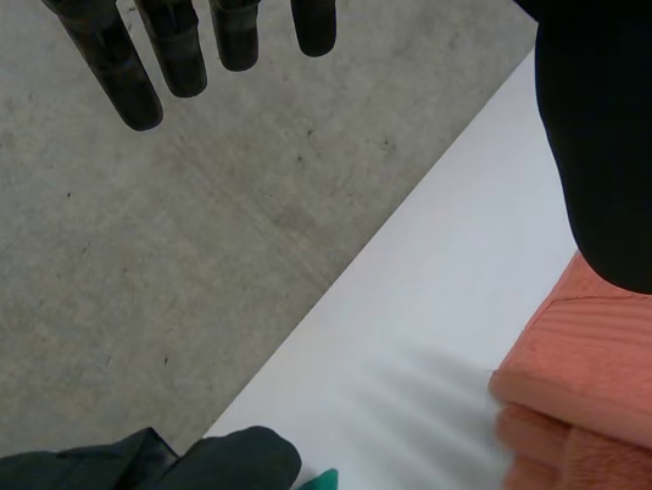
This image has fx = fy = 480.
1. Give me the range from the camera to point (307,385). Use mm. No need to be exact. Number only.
495
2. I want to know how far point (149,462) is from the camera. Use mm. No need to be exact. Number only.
389
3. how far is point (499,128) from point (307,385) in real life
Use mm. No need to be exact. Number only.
412
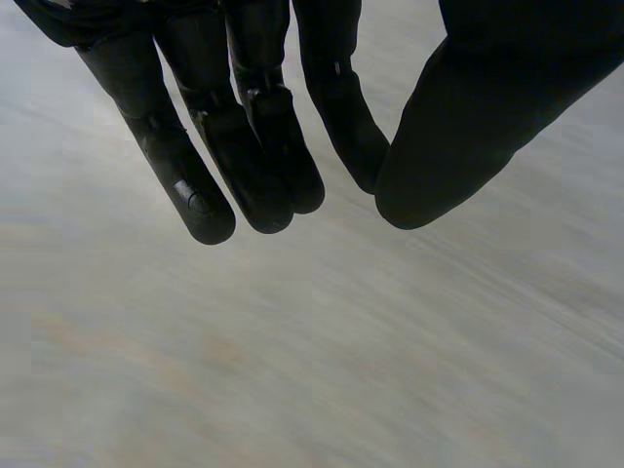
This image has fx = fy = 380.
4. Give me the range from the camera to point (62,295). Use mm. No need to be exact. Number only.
476
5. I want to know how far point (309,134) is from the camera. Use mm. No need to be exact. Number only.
536
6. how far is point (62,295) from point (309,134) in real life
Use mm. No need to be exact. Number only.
383
